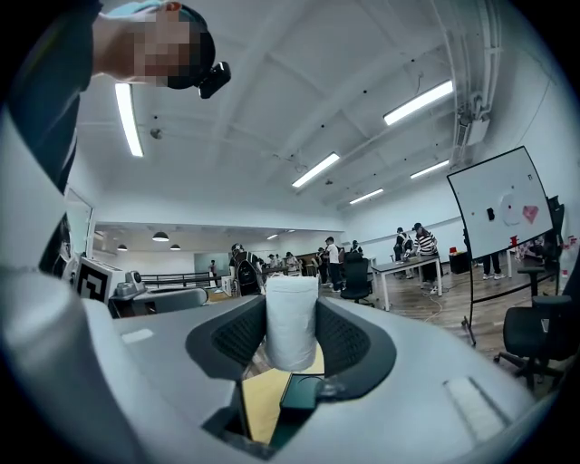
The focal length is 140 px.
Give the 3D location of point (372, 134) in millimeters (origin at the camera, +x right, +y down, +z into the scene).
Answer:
(1765, -2112, 2377)

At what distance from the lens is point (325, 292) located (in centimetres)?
386.3

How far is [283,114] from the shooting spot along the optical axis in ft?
6.746

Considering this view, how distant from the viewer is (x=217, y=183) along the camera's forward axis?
3.206m

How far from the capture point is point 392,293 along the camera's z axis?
8.236ft

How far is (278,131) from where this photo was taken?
95.65 inches

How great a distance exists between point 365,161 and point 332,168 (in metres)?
0.948

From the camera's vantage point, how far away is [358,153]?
277.7cm

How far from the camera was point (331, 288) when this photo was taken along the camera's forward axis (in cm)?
416.2

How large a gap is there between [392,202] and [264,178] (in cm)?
449.3

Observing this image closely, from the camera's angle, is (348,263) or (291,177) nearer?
(348,263)

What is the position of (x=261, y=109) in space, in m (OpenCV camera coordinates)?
(-0.537, -2.124, 1.893)

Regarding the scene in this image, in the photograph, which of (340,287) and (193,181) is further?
(340,287)

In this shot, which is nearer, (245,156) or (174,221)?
(174,221)

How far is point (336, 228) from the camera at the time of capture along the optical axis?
550.9cm

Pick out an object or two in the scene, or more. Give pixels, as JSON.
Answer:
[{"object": "box", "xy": [299, 392]}]

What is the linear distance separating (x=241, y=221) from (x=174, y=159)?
7.490 feet

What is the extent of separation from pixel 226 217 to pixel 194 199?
868 millimetres
